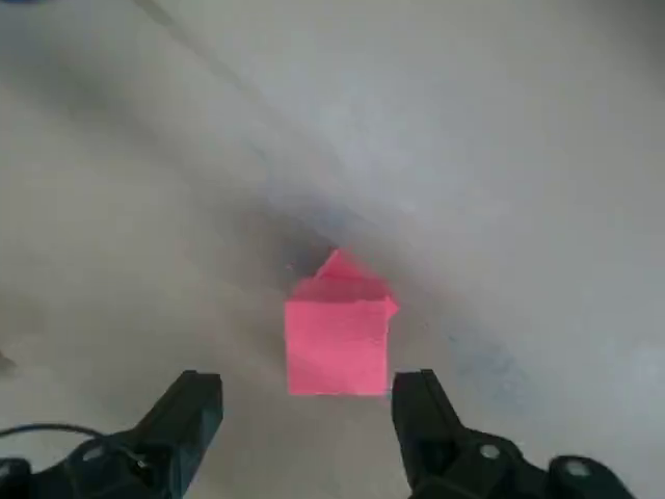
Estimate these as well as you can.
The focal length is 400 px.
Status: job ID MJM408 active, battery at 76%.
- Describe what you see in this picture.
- A bright pink, block-like object sits on a plain pale surface, with two black gripper fingers reaching in from the bottom edge.
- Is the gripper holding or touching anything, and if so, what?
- Nothing, as far as can be seen.
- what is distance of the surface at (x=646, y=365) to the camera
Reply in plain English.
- Looks like 36.2 cm.
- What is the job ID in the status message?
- MJM408
